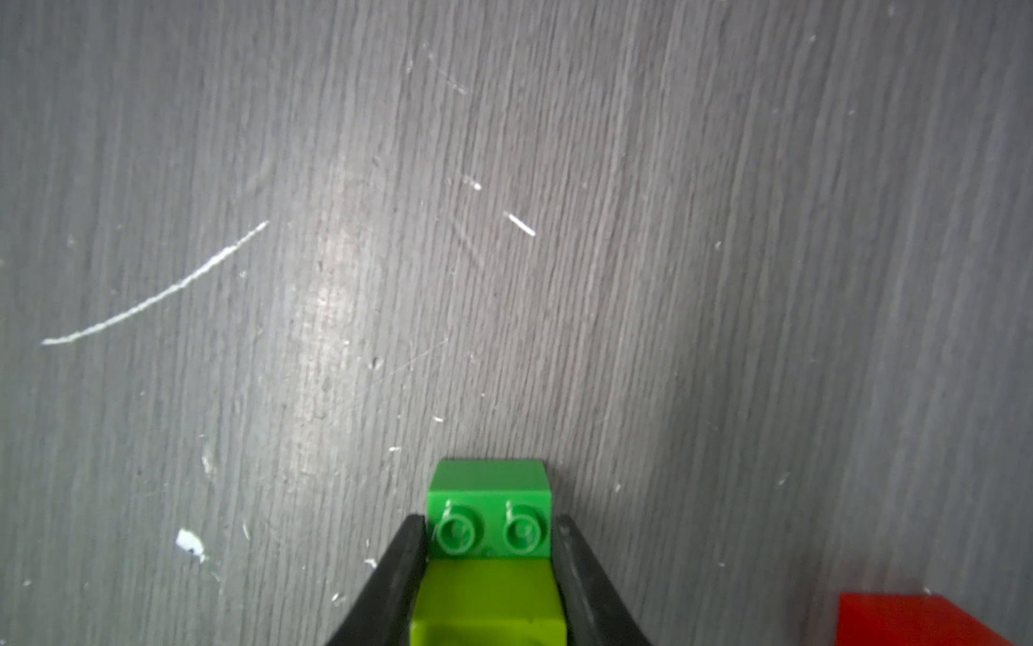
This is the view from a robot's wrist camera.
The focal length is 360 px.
Q1. In this picture, how far from the camera is the green brick at (x=489, y=499)? Use centimetres.
A1. 8.9

Q2. How much jaw opening does the green brick at (x=489, y=499) require? Use centimetres.
A2. 3.1

